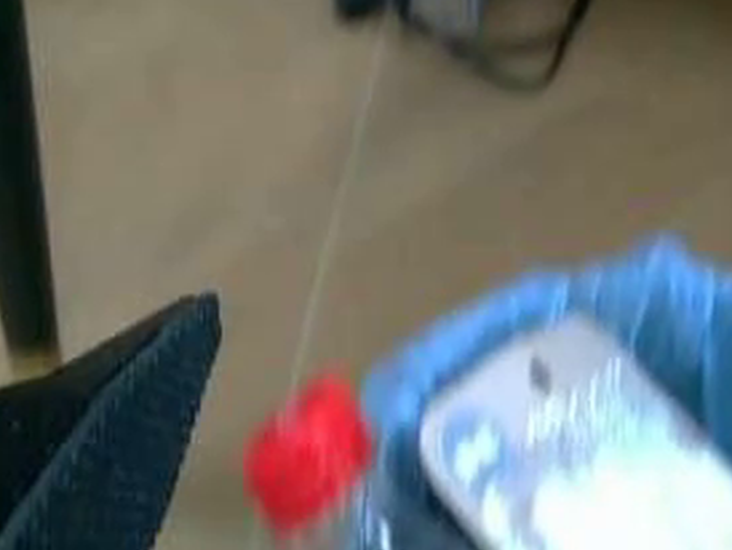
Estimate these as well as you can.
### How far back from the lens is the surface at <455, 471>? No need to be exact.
The surface at <455, 471> sits 248 mm from the camera.

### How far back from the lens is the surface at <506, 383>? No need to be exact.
The surface at <506, 383> sits 266 mm from the camera.

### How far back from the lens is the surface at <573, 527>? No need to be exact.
The surface at <573, 527> sits 240 mm from the camera.

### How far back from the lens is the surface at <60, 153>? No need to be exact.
The surface at <60, 153> sits 757 mm from the camera.

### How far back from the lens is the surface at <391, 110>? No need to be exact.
The surface at <391, 110> sits 764 mm from the camera.

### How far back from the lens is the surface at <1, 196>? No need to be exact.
The surface at <1, 196> sits 452 mm from the camera.

